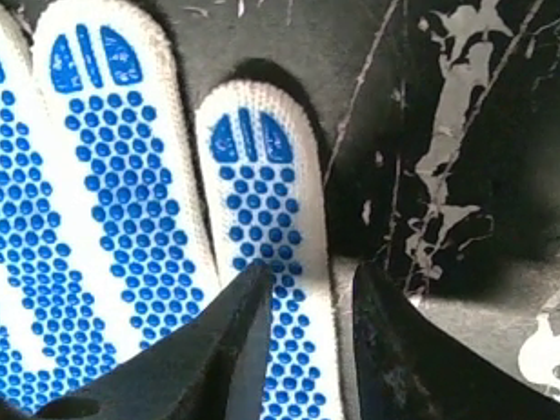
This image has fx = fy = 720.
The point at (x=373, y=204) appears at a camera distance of 14 centimeters.
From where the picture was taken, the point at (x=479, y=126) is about 13 centimeters away.
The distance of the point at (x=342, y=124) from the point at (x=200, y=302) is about 5 centimeters.
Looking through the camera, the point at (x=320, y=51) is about 13 centimeters away.
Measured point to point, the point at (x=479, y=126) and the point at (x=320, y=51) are 3 centimeters apart.
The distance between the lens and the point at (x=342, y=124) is 14 centimeters.
